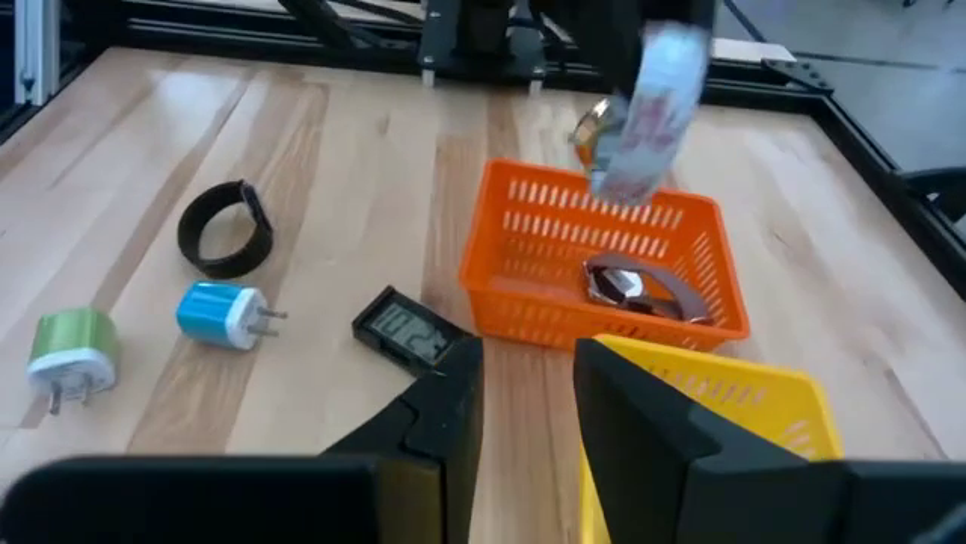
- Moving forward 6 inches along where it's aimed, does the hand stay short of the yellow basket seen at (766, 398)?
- No
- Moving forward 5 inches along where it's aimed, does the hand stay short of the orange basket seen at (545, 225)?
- Yes
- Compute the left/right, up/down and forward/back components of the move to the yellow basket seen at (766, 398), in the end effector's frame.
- Right by 130 millimetres, then down by 88 millimetres, then forward by 111 millimetres
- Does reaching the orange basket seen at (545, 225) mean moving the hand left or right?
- Right
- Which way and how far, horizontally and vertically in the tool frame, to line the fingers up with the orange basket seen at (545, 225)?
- Right by 32 millimetres, then down by 33 millimetres
